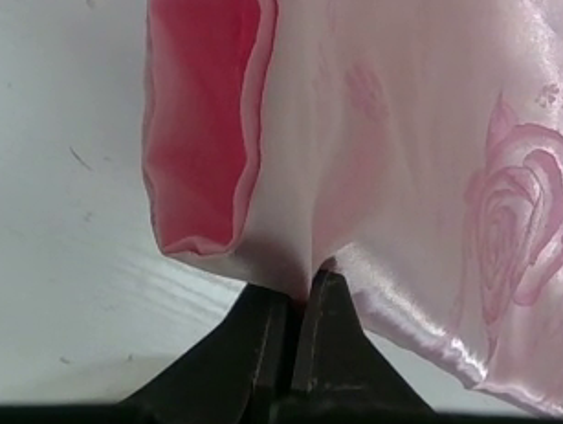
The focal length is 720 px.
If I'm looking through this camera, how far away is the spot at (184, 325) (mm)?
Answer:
312 mm
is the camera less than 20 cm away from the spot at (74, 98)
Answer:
no
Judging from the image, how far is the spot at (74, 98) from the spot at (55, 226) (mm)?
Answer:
51 mm
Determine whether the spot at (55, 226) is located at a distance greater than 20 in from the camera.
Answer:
no
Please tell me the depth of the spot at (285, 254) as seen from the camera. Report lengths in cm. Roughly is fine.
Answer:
14 cm
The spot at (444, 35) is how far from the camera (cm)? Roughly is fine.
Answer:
27 cm
